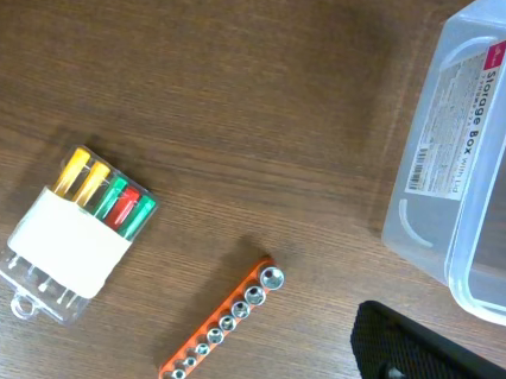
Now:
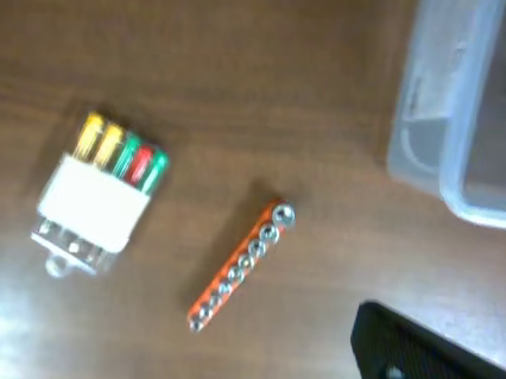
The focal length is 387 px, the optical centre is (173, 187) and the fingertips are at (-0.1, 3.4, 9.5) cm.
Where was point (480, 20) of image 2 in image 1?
[500, 104]
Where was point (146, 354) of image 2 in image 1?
out of view
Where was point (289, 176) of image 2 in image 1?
[279, 233]
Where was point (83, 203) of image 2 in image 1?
[59, 241]
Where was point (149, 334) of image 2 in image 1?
out of view
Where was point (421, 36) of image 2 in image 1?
[427, 108]
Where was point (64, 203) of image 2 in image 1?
[38, 239]
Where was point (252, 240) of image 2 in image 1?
[236, 299]
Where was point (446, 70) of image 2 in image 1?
[456, 149]
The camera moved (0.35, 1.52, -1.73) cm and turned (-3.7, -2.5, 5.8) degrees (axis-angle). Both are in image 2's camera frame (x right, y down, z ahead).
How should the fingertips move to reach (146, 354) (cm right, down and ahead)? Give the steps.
Same point in image 1: out of view, so can't triangulate
Depth by eye ≈ 32.2 cm
Right of the camera = (x - centre x) · depth / focal length = (146 - 173) · 32.2 / 387 = -2.2 cm
Down from the camera = (y - centre y) · depth / focal length = (354 - 187) · 32.2 / 387 = 13.9 cm
Offset = (right, down, depth) - fingertips = (-2.2, 13.9, 32.2) - (-0.1, 3.4, 9.5) = (-2.1, 10.5, 22.7) cm
Between the fingers? no
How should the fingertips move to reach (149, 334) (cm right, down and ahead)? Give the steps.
Same point in image 1: out of view, so can't triangulate
Depth by eye ≈ 31.9 cm
Right of the camera = (x - centre x) · depth / focal length = (149 - 173) · 31.9 / 387 = -2.0 cm
Down from the camera = (y - centre y) · depth / focal length = (334 - 187) · 31.9 / 387 = 12.1 cm
Offset = (right, down, depth) - fingertips = (-2.0, 12.1, 31.9) - (-0.1, 3.4, 9.5) = (-1.9, 8.7, 22.4) cm
Between the fingers? no
